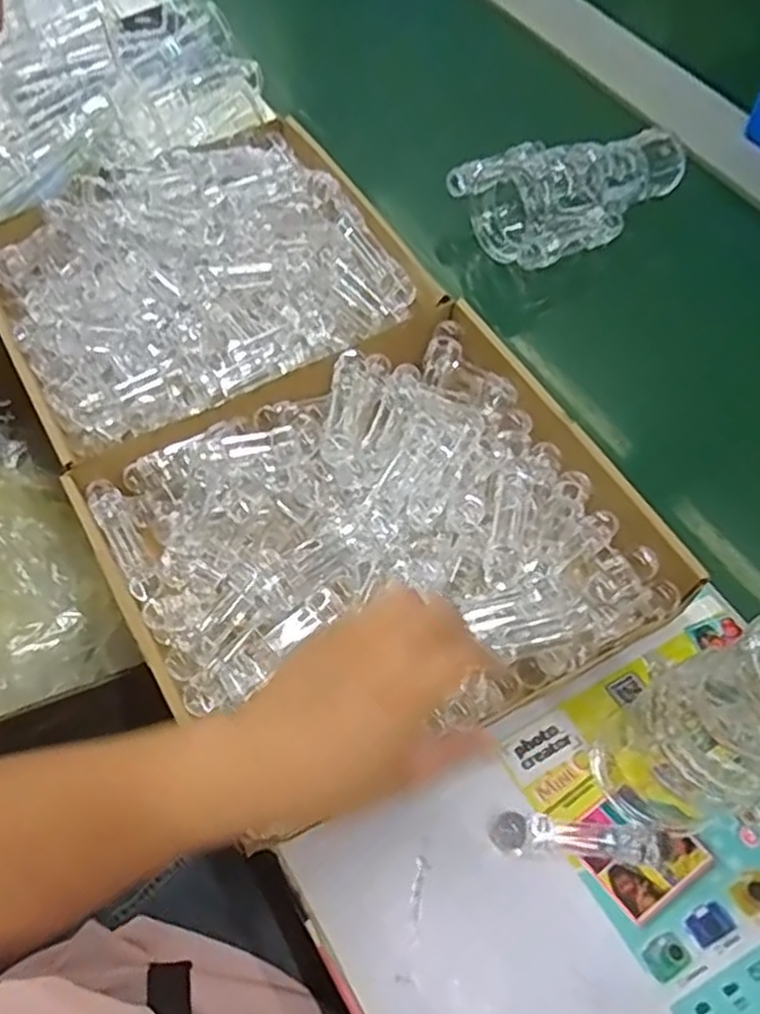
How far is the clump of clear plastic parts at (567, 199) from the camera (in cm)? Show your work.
Edge pixels: (470, 227), (684, 150)
True size ≈ 19.2 cm
Size in pixels = √((684 − 470)² + (227 − 150)²) = 227 px
Focal length ≈ 760 px
Distance = focal length × true size ÷ size in pixels = 760 × 19.2 ÷ 227 = 64.3 cm
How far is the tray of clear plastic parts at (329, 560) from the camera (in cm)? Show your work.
Edge pixels: (180, 701), (634, 492)
True size ≈ 31.6 cm
Size in pixels = √((634 − 180)² + (701 − 492)²) = 500 px
Distance = focal length × true size ÷ size in pixels = 760 × 31.6 ÷ 500 = 48.0 cm
